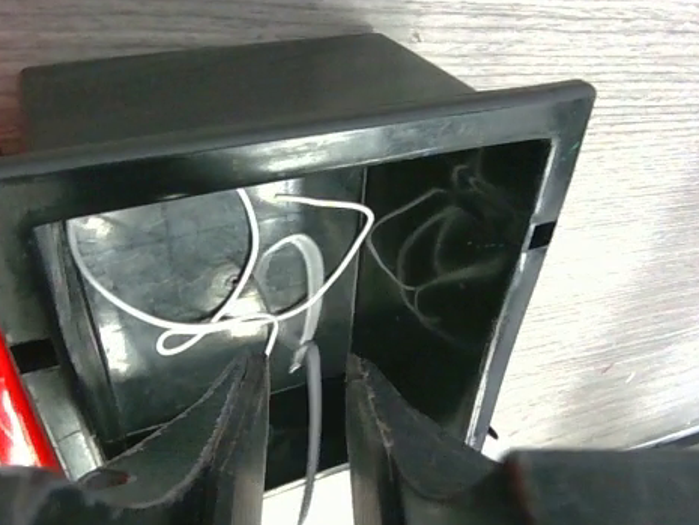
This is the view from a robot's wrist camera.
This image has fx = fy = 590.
Question: Report the depth difference of the surface at (698, 176) with respect to the surface at (17, 285). Use centimeters.
Answer: Roughly 20.6 centimeters

Question: Report the depth difference of the surface at (618, 122) with respect to the surface at (556, 142). Use centimeters.
Answer: Roughly 12.5 centimeters

Question: Report the depth difference of the surface at (552, 339) with respect to the surface at (164, 116). Use centimeters.
Answer: Roughly 21.7 centimeters

Question: What's the camera's distance to the surface at (611, 6) in centimeters?
Answer: Roughly 21.4 centimeters

